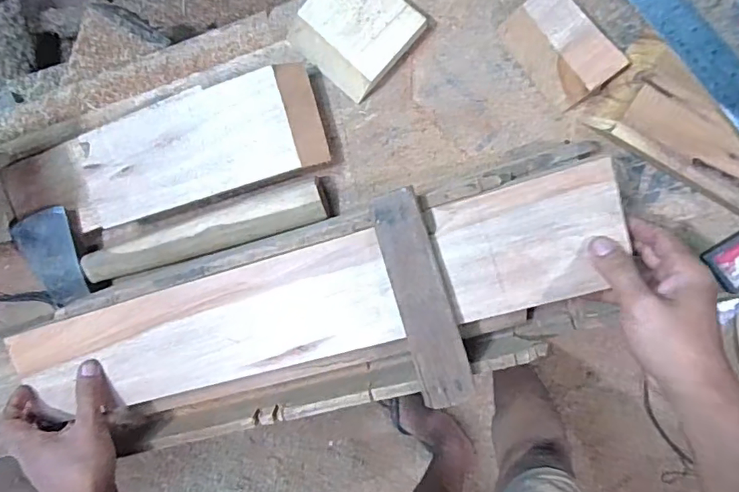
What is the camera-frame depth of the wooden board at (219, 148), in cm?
53.7
